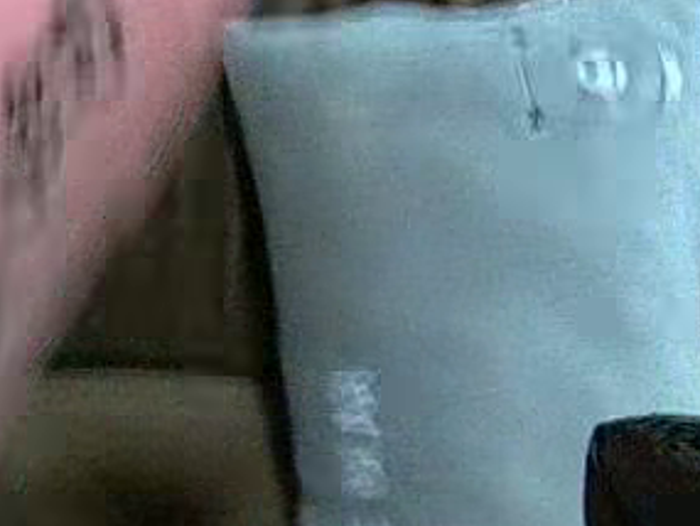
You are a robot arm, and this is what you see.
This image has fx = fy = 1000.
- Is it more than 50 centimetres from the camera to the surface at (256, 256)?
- Yes
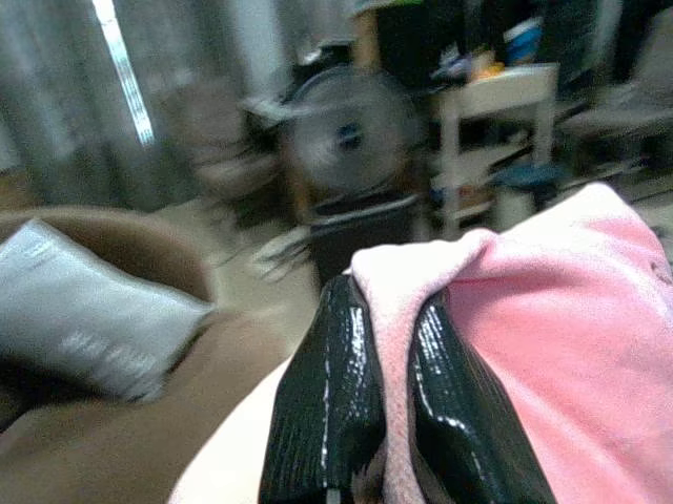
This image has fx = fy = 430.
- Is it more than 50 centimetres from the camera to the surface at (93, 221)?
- Yes
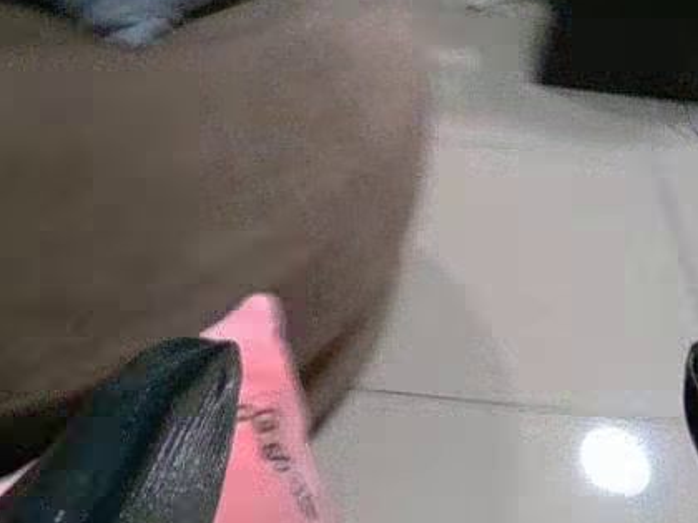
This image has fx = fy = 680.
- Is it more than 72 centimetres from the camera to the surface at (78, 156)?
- No
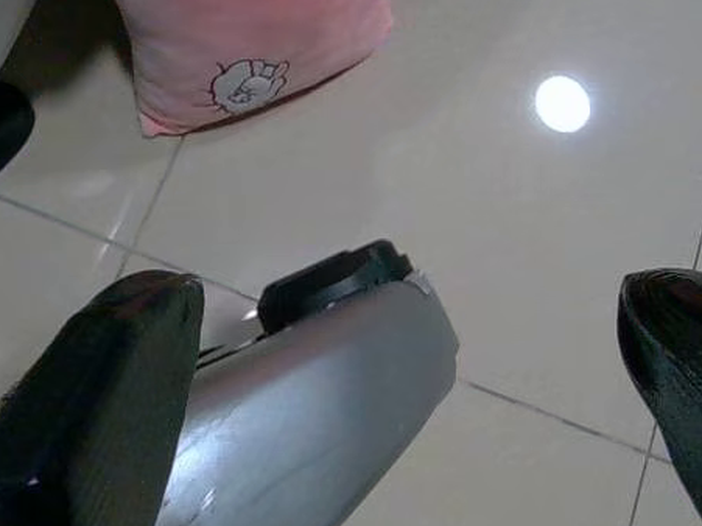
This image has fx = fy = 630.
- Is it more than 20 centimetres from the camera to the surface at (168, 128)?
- Yes
